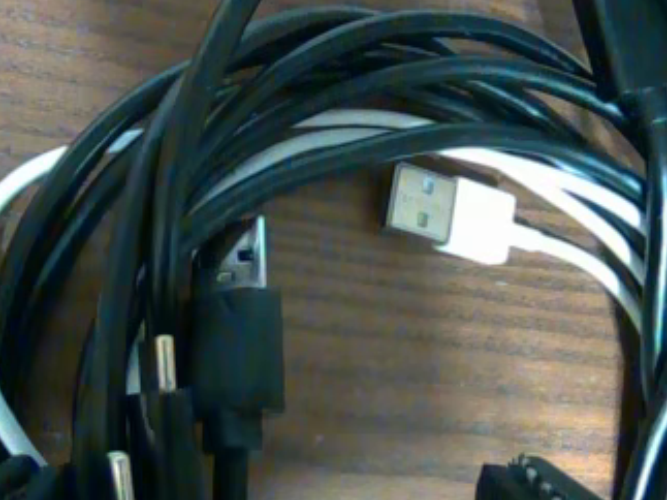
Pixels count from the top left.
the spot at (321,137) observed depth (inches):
4.3
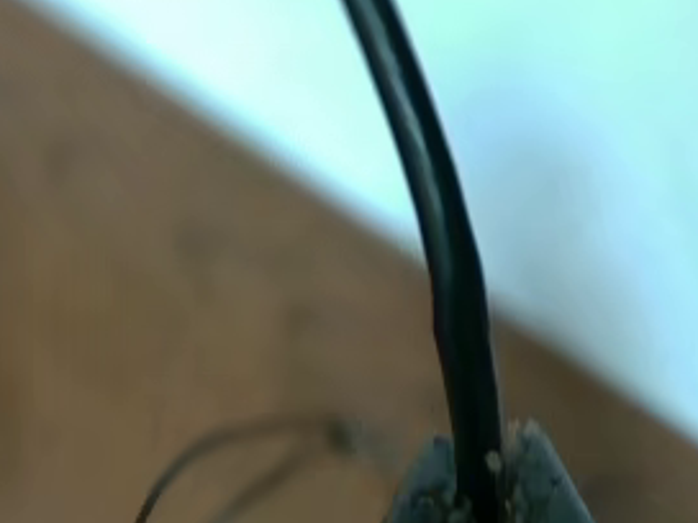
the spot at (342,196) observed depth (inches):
24.9
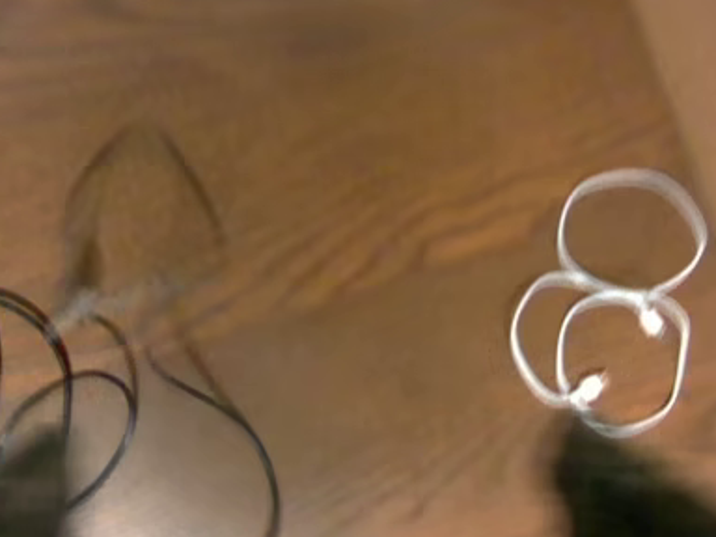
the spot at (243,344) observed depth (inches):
17.6
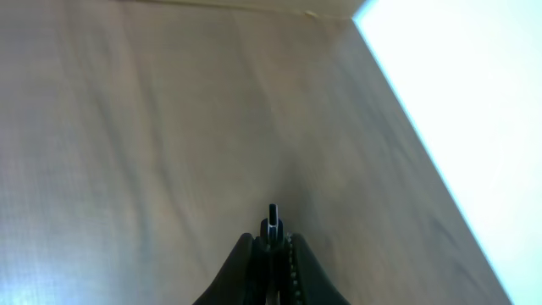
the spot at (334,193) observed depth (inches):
17.8
